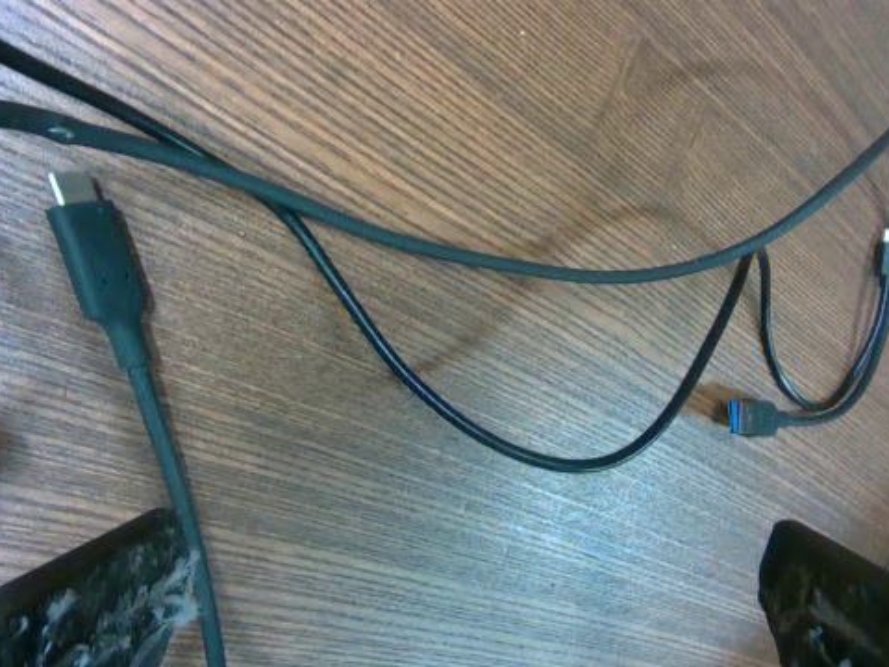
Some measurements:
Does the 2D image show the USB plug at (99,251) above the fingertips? Yes.
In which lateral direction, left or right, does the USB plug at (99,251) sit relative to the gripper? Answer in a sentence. To center on the USB plug at (99,251), the arm must translate left.
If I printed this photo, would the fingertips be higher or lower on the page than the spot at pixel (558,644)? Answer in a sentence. The fingertips are higher in the photo.
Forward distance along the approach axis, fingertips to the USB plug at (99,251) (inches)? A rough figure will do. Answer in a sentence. The remaining forward travel before the fingers are even with the USB plug at (99,251) is 2in.
